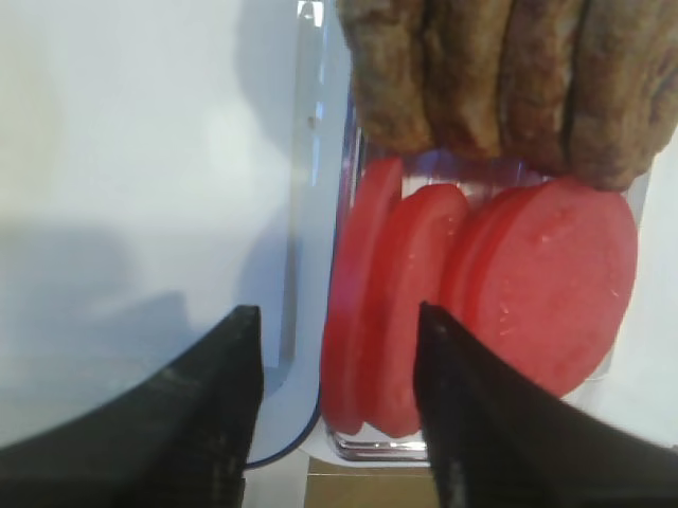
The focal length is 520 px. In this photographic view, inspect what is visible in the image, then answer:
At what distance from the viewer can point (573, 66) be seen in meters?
0.13

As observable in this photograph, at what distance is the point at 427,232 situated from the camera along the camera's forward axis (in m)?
0.15

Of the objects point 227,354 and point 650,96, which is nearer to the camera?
point 227,354

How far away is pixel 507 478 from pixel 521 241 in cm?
11.4

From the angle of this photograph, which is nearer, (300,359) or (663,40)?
(663,40)

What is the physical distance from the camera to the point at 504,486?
6.3 centimetres

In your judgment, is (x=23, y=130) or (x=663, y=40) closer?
(x=663, y=40)

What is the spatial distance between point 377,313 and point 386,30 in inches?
2.67

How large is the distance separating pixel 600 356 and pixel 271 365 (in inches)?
4.87

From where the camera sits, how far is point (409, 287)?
0.474 feet

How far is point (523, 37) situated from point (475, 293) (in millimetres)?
75

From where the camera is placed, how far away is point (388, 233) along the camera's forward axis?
13.7 centimetres

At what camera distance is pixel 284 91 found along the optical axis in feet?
0.58

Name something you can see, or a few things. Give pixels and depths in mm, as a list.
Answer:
- tomato slices (498,306): 166 mm

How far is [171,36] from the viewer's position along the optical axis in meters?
0.17

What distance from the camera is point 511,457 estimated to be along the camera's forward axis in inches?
2.41

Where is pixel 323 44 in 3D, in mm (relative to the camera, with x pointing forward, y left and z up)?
(177, 6, 66)

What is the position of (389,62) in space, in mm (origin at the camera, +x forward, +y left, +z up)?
(117, -11, 40)
